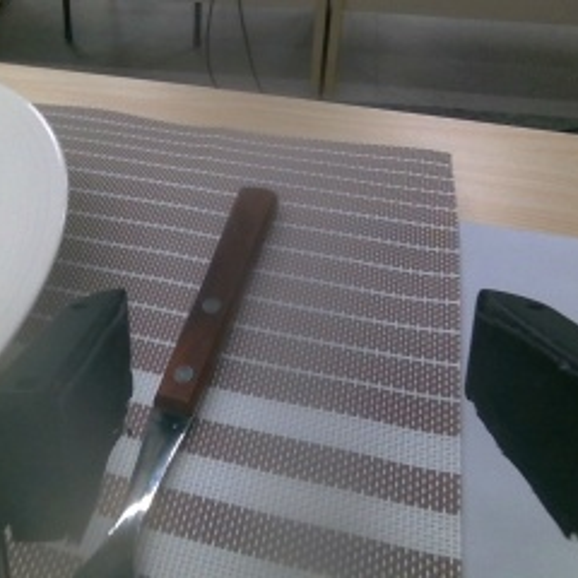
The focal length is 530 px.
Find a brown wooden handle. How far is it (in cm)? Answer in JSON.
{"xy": [208, 321], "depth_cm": 17.3}
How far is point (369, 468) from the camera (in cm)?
15.0
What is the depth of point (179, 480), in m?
0.148
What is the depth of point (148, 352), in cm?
17.5
